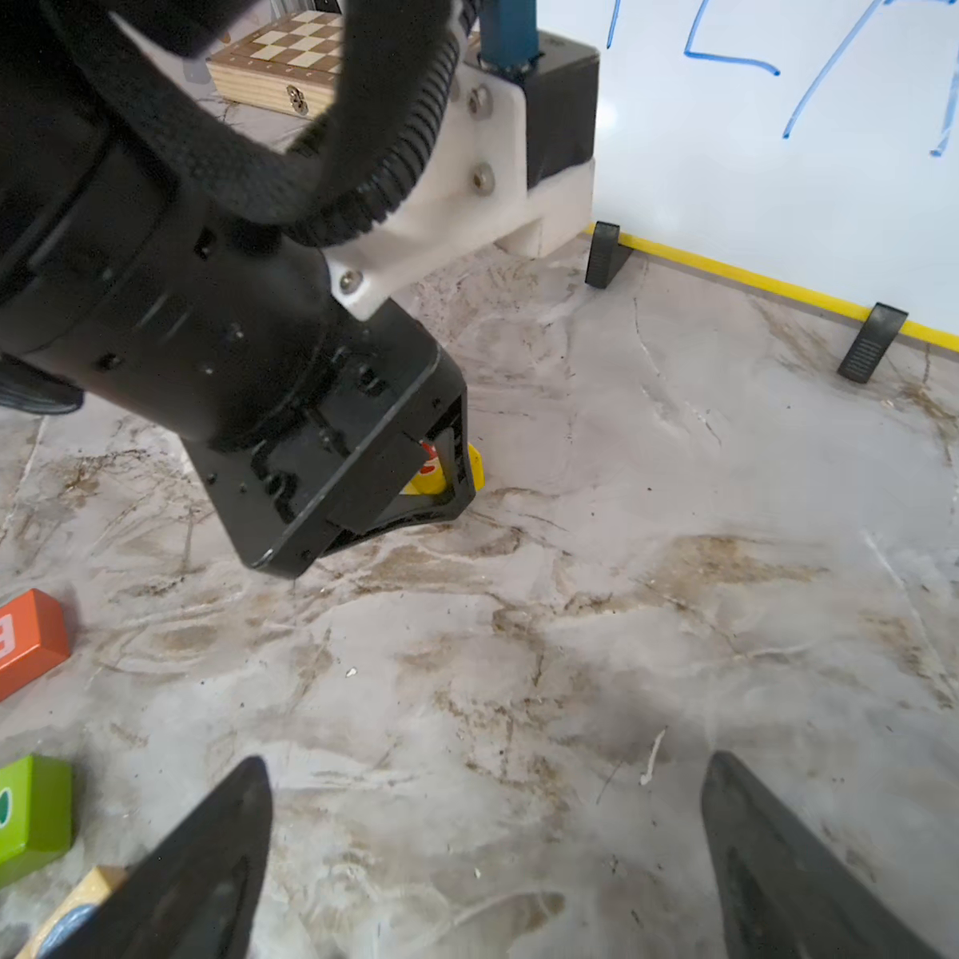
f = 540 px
Please find the distance between the green block and the gripper's fingertips.
178mm
